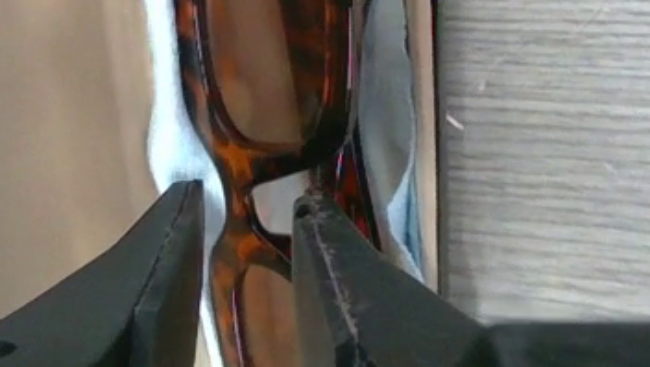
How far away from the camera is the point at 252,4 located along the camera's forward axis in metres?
0.137

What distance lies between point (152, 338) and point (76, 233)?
0.061m

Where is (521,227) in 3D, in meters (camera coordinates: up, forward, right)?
(-0.009, 0.170, 0.040)

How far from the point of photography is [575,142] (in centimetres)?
16.0

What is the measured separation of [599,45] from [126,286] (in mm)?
101

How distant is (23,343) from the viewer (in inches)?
2.97

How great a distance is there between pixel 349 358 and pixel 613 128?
0.102m

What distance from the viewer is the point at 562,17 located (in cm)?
15.1

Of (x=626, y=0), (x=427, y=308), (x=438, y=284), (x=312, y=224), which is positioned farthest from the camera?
(x=438, y=284)

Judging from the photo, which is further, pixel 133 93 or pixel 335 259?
pixel 133 93

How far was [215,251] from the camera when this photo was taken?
0.151 m

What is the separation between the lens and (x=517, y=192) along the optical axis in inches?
6.56

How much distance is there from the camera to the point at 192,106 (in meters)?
0.142

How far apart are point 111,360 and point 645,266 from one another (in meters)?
0.126

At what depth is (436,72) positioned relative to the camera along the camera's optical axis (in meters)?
0.154

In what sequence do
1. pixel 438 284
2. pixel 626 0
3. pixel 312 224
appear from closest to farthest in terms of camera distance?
pixel 312 224
pixel 626 0
pixel 438 284

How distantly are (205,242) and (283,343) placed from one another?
0.027 metres

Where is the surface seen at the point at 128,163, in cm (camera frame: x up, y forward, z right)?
(0.4, 15.0, -3.8)

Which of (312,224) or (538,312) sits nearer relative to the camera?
(312,224)

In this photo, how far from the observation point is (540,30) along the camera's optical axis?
15.3 cm

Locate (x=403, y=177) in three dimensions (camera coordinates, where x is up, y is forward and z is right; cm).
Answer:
(0.1, 15.7, 1.5)
